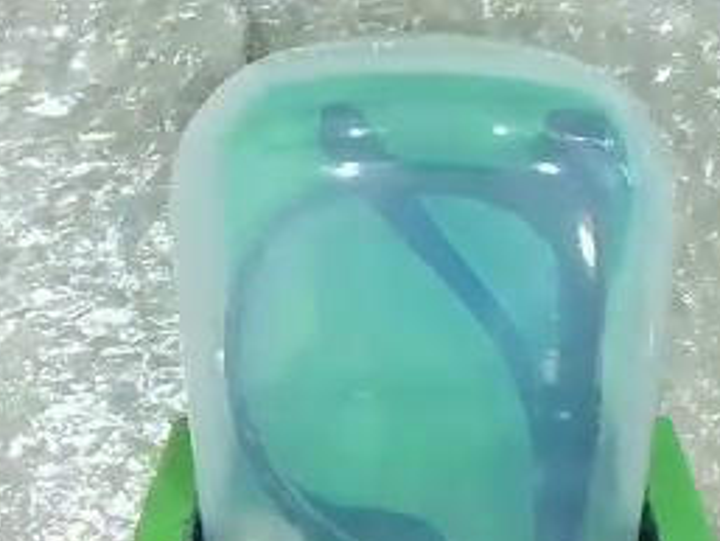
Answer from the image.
Of the two, the point at 32,264 and the mint green case seen at 421,371, the one nearest the camera is the mint green case seen at 421,371.
Of the two, the point at 564,259 and the point at 29,29, the one nearest the camera is the point at 564,259.
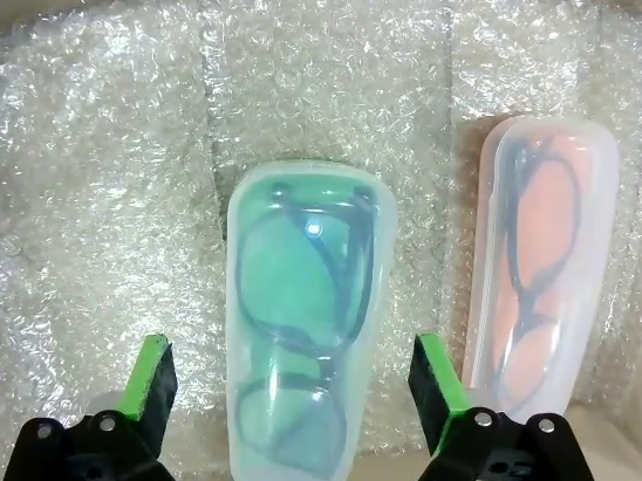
Of the two, the point at 466,396 and the point at 48,96, the one nearest the camera is the point at 466,396.
Of the two, the point at 594,337 and the pink case seen at 539,267, the one nearest the camera is the pink case seen at 539,267.
